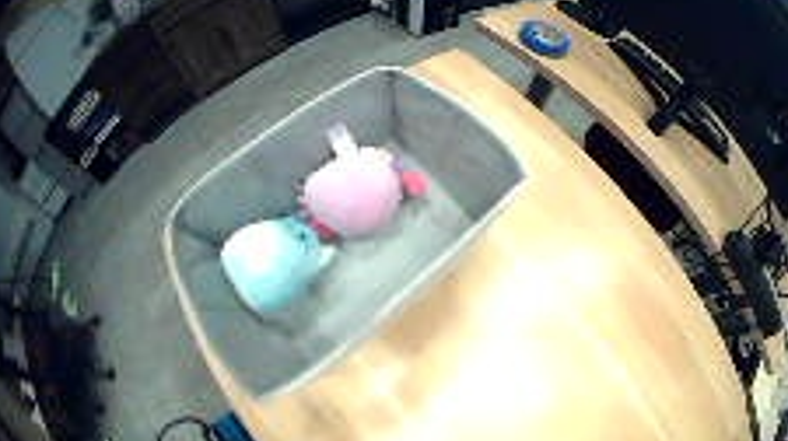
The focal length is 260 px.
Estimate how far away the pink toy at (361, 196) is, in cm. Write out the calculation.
Physical span ≈ 11.2 cm
Edges: (318, 172), (394, 216)
Span in pixels = sqrt((394 - 318)^2 + (216 - 172)^2) = 88 px
Distance from the camera = focal length * physical span / span in pixels = 260 * 11.2 / 88 = 33.1 cm
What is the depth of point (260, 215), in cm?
33.3
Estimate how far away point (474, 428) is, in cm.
29.2
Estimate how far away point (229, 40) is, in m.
1.282
